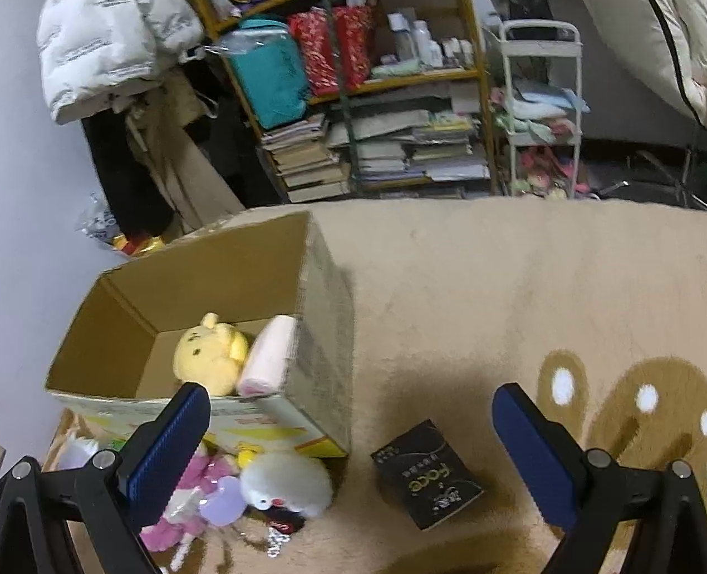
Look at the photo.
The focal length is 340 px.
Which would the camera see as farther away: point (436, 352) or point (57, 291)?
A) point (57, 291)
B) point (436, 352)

A) point (57, 291)

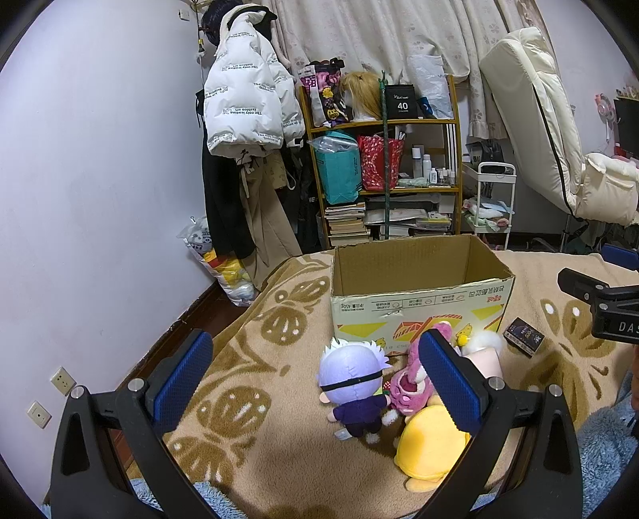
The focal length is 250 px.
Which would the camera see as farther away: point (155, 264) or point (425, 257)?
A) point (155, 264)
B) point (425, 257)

A) point (155, 264)

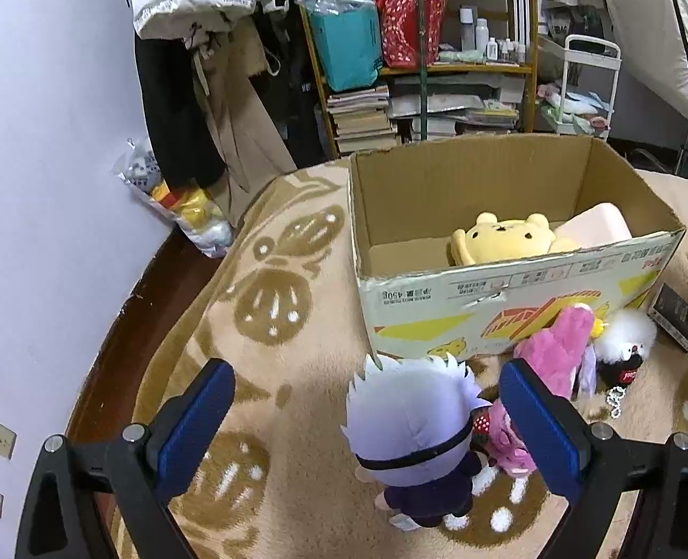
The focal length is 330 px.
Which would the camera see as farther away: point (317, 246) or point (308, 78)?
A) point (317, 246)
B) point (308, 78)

B) point (308, 78)

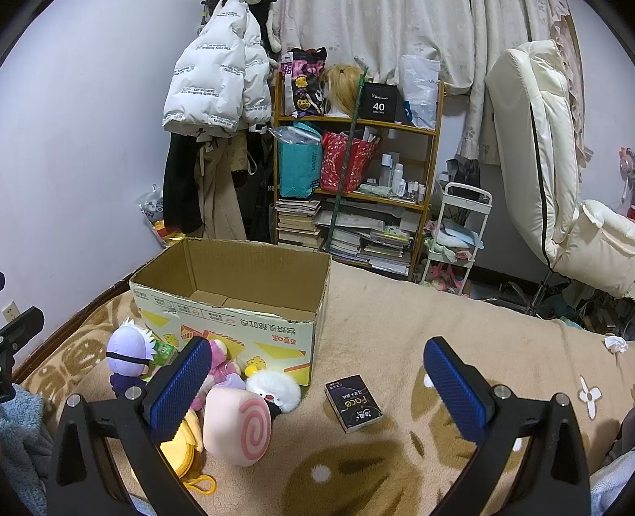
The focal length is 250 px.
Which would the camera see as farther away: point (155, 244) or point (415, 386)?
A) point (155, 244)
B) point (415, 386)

A) point (155, 244)

